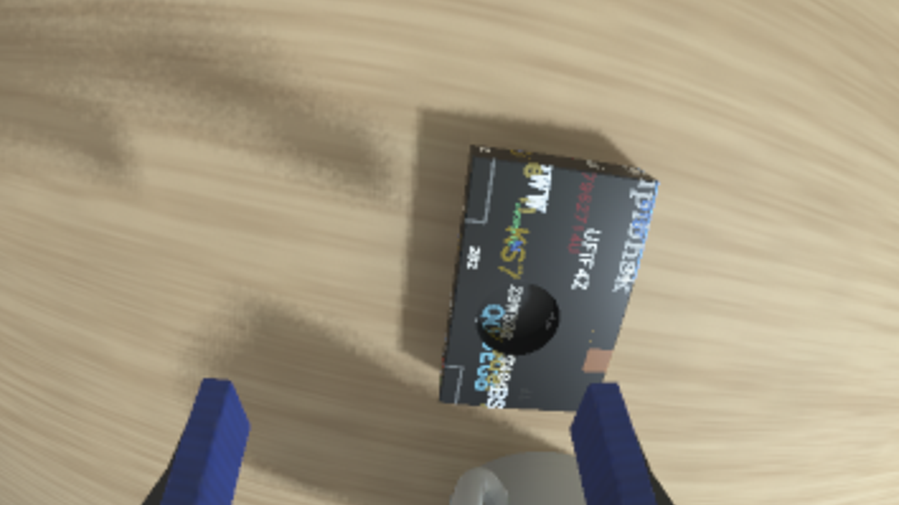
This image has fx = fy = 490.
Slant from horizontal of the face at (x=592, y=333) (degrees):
0
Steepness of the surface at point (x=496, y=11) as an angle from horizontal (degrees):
0
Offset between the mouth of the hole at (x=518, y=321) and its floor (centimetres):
1
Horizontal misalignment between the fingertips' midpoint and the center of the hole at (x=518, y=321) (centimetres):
3
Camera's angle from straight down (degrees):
23
